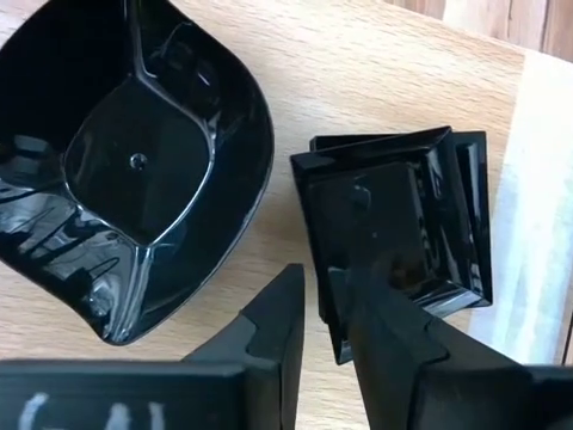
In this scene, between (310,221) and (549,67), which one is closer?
(310,221)

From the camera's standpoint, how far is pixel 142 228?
135 mm

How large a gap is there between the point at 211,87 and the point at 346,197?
57 mm

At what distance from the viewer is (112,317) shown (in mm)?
118

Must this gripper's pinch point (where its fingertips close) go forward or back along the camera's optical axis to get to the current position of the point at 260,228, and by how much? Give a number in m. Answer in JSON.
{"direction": "forward", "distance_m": 0.037}

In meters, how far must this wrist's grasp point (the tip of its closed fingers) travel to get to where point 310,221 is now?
0.022

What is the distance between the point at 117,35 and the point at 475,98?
0.136 metres

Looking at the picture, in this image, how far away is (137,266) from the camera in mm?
128

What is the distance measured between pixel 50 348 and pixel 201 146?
0.090 m

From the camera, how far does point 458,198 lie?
0.122 meters

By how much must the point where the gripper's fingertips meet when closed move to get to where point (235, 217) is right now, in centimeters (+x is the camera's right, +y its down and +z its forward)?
(-2.9, -1.9, 1.6)

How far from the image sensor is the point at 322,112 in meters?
0.148

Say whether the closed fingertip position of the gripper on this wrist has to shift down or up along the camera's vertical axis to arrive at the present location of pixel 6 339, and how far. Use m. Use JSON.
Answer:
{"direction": "down", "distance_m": 0.024}

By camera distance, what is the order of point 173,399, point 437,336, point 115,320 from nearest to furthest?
point 173,399, point 437,336, point 115,320

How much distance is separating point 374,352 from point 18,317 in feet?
0.415

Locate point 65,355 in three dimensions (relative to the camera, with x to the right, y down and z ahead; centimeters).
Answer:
(-8.0, 5.1, 14.0)

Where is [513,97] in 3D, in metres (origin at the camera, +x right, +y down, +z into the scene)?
(0.096, -0.050, 0.160)

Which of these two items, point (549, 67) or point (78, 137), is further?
point (549, 67)

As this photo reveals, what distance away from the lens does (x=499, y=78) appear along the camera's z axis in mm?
159

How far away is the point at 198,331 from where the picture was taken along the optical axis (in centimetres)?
14.5

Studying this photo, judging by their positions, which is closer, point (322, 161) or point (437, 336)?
point (437, 336)

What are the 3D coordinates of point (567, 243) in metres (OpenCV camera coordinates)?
(0.123, 0.012, 0.164)

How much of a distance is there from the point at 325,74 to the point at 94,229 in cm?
10.0

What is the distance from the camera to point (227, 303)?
0.146 metres

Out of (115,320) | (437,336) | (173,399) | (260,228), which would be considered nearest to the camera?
(173,399)

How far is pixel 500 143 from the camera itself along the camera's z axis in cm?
15.9

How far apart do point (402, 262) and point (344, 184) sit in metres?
0.033
